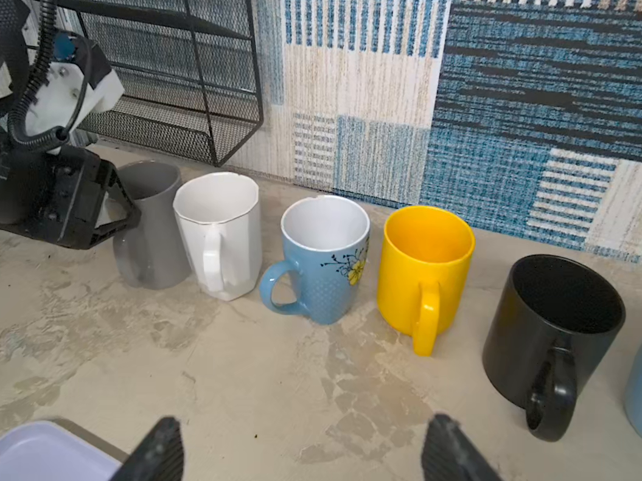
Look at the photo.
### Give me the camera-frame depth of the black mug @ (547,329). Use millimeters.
~313 millimeters

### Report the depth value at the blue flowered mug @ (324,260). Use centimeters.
~36.3 centimeters

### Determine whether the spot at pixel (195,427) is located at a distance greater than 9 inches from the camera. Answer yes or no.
yes

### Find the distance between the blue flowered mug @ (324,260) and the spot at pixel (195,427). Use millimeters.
~170 millimeters

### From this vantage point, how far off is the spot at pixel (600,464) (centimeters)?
~33.7 centimeters

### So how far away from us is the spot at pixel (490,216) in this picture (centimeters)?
~57.2 centimeters

